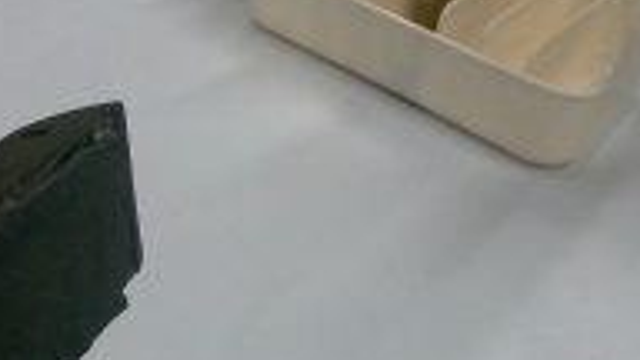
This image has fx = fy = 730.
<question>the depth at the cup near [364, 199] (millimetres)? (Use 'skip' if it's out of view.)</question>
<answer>skip</answer>
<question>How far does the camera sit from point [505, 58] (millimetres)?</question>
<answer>353 mm</answer>
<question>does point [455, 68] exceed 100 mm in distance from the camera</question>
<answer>Yes</answer>
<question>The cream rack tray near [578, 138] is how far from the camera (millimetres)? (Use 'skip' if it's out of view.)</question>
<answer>337 mm</answer>
